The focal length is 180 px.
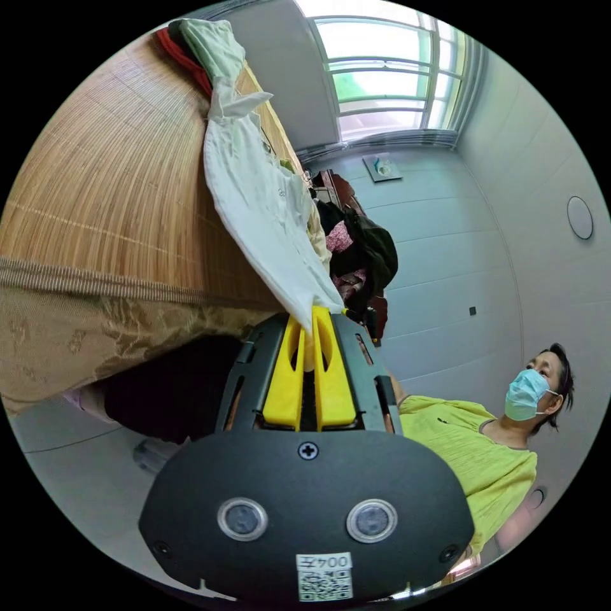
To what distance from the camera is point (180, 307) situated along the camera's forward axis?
0.519 feet

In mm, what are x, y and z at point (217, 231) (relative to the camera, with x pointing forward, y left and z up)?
(222, 128, 113)

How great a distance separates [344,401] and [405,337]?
2.39 meters

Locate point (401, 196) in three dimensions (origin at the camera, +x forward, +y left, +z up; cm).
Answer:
(204.6, -131.6, 163.0)

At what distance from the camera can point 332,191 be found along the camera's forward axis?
2.13 m

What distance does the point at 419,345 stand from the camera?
2.05m

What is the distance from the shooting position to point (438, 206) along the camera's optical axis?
190.4 centimetres

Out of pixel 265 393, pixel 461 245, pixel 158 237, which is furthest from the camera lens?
pixel 461 245

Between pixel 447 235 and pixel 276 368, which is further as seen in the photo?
pixel 447 235

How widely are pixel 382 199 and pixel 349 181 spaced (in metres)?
0.57

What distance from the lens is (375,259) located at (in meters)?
1.09

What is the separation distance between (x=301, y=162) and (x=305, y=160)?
2.91 inches

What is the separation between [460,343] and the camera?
1885 millimetres

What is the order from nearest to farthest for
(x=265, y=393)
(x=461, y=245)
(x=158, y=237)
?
(x=265, y=393) < (x=158, y=237) < (x=461, y=245)

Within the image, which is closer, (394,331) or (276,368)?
(276,368)

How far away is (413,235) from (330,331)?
2589 mm

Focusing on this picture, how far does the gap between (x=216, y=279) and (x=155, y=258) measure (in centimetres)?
8.9

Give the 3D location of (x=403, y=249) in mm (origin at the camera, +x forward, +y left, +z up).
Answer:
(2079, -1244, 813)

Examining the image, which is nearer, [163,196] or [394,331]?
[163,196]

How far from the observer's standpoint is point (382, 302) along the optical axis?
6.875ft

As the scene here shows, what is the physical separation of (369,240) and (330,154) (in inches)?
87.36

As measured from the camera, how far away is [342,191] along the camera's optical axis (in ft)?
7.10

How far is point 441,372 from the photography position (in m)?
1.96
